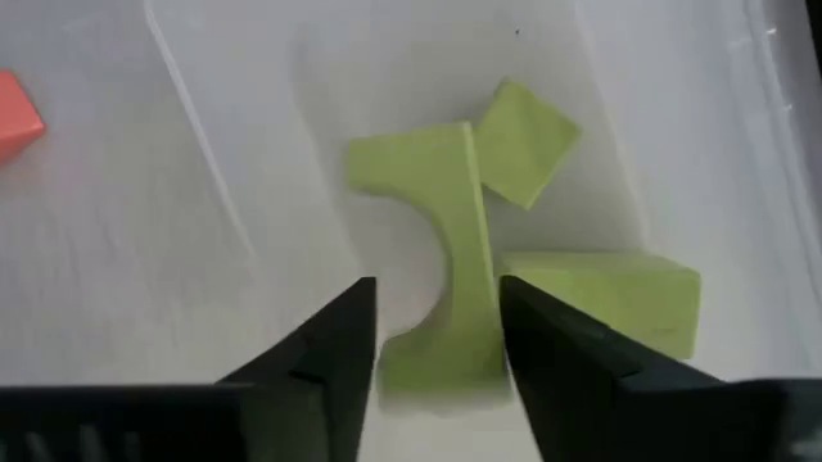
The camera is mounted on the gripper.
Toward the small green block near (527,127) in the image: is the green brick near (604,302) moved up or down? Up
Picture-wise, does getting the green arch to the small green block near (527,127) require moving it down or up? Up
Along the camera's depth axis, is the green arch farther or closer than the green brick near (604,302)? Closer
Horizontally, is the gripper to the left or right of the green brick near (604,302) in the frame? Left
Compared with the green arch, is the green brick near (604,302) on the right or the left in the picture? Right
